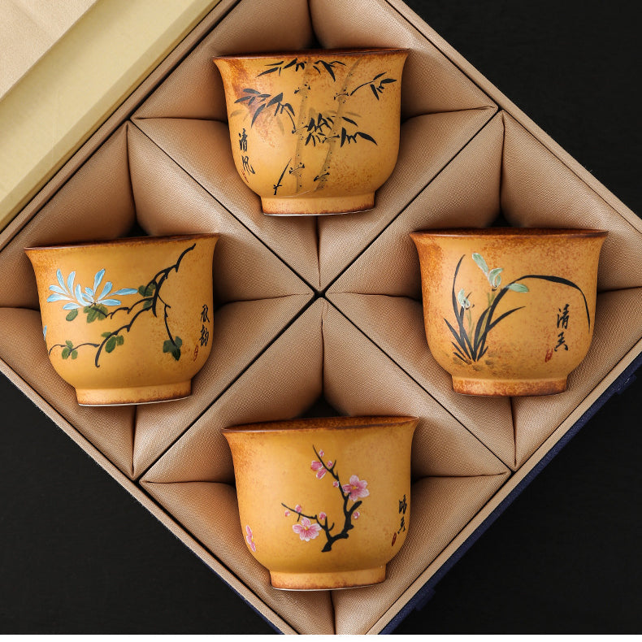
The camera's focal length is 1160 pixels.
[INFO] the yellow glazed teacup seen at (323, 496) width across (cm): 6.4
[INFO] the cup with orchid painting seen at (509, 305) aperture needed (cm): 6.3
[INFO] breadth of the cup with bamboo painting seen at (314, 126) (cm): 6.2
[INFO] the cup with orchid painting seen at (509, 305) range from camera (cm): 42.2
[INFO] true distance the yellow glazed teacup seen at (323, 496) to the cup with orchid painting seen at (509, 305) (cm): 9.8
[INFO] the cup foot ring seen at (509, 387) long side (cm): 4.3
